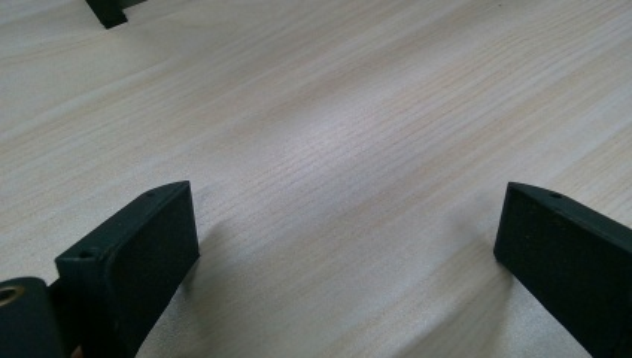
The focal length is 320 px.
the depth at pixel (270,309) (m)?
0.112
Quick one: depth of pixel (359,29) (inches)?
6.9
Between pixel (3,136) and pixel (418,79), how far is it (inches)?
7.6
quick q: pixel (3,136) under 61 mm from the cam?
nope
